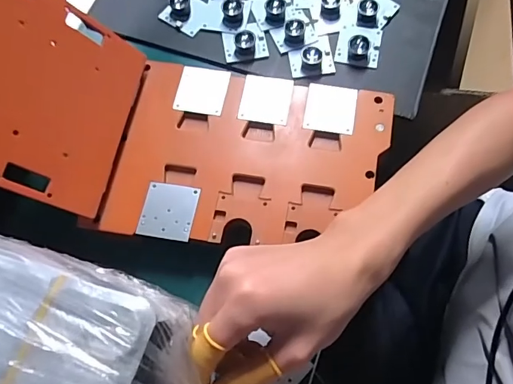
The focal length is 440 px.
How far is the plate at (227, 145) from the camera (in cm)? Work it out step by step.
Edges: (121, 145), (376, 180)
Physical size ≈ 22.6 cm
Apparent size = sqrt((376 - 121)^2 + (180 - 145)^2) = 257 px
Depth = focal length * physical size / apparent size = 440 * 22.6 / 257 = 38.7 cm
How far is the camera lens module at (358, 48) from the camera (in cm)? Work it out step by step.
Edges: (336, 46), (380, 45)
Physical size ≈ 4.7 cm
Apparent size = sqrt((380 - 336)^2 + (46 - 45)^2) = 44 px
Depth = focal length * physical size / apparent size = 440 * 4.7 / 44 = 47.0 cm
